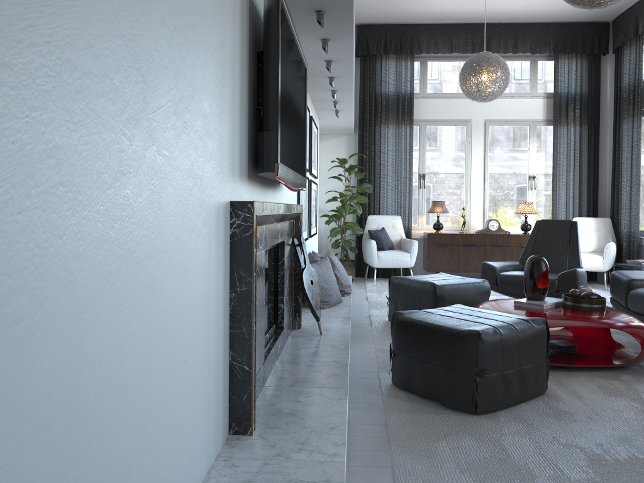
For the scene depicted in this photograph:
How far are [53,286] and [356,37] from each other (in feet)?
23.3

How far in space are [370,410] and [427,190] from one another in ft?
17.0

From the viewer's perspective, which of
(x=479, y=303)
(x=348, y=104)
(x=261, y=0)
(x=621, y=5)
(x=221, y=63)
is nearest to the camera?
(x=221, y=63)

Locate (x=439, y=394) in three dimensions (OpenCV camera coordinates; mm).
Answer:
(537, 797, 2539)

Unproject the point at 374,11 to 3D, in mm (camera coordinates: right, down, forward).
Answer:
(638, -2528, 6769)

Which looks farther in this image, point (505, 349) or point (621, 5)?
point (621, 5)

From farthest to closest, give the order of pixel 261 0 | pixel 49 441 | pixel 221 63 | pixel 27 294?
pixel 261 0, pixel 221 63, pixel 49 441, pixel 27 294

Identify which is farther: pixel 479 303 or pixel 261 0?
pixel 479 303

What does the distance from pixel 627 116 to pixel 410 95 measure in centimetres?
256

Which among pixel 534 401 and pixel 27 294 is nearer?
pixel 27 294

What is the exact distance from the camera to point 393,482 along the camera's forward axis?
183cm

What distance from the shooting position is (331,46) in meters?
3.41

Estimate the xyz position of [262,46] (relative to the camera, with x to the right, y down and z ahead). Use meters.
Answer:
(-0.24, -0.70, 2.25)

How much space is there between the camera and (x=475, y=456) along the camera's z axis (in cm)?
203

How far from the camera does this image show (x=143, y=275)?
1068 mm

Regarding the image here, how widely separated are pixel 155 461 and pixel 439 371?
1658 mm

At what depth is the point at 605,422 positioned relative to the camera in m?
2.35

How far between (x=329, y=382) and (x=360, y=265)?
4.95 meters

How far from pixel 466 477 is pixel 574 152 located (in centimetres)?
617

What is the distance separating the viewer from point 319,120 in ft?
20.4

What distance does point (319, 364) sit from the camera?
8.73 feet

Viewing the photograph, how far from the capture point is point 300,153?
2.92 metres

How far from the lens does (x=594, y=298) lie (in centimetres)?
328
